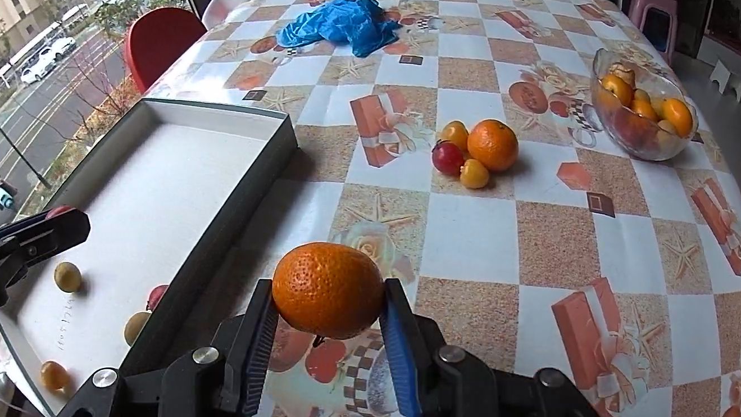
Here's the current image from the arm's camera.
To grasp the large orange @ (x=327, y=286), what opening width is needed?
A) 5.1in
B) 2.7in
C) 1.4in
C

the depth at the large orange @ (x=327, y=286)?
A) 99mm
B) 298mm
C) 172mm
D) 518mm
A

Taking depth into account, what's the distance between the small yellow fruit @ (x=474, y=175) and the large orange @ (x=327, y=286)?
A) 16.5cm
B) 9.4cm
A

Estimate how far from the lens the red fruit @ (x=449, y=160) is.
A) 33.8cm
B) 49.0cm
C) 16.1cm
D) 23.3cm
D

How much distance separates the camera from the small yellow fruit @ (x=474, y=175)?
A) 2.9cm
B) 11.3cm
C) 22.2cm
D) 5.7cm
C

